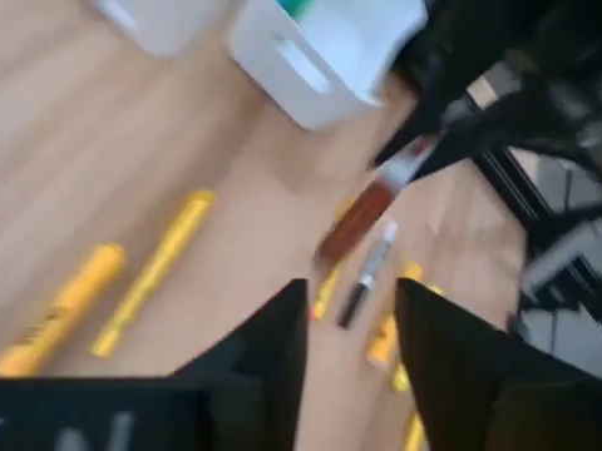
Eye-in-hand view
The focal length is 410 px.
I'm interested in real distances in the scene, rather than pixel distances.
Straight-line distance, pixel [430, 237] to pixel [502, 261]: 17 cm.
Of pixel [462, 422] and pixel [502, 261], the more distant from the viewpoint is pixel [502, 261].
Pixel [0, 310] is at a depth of 23 cm.
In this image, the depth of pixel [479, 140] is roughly 18 cm.
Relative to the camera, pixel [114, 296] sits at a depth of 27 cm.
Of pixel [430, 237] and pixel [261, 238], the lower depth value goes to pixel [261, 238].
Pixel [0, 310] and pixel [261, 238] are 18 cm apart.
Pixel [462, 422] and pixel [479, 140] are 14 cm apart.
